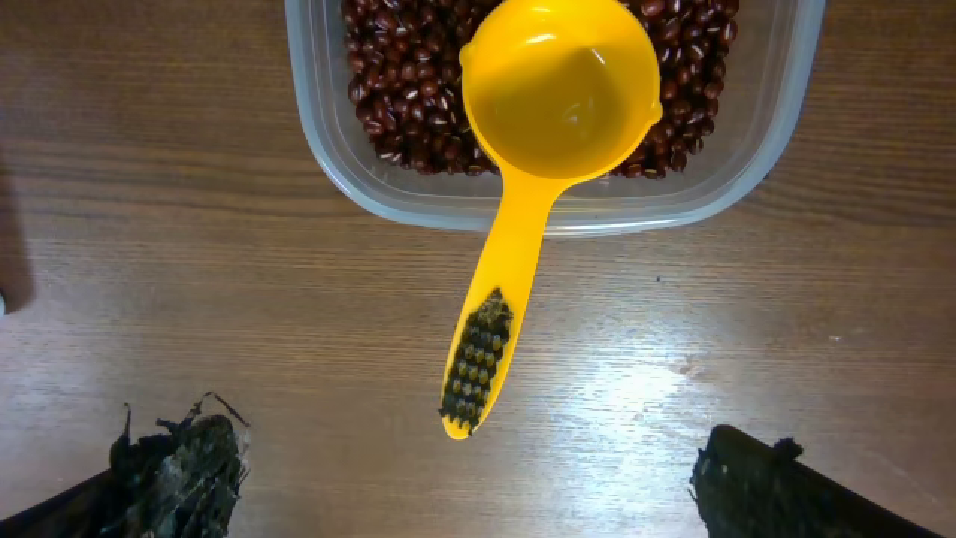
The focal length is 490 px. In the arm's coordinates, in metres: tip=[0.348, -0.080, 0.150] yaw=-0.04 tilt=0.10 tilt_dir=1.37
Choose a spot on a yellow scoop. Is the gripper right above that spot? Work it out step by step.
Yellow scoop: pixel (559, 60)
Going straight down, the gripper lands at: (471, 306)
Gap right in the image ≈ 0.028 m
Gap up in the image ≈ 0.076 m
Image right, in the arm's axes = (cos(yaw), sin(yaw)) = (cos(-0.04), sin(-0.04)) = (0.999, -0.040)
Image up, in the arm's axes = (-sin(yaw), cos(yaw)) = (0.040, 0.999)
Move = gap right · image right + gap up · image up = 0.028 · (0.999, -0.040) + 0.076 · (0.040, 0.999) = (0.031, 0.075) m
Target = tip + move = (0.348, -0.080) + (0.031, 0.075) = (0.379, -0.005) m
Length of the move = √(0.031² + 0.075²) = 0.081 m
Lined up (within 0.02 m)? 0.081 ≥ 0.02, so no
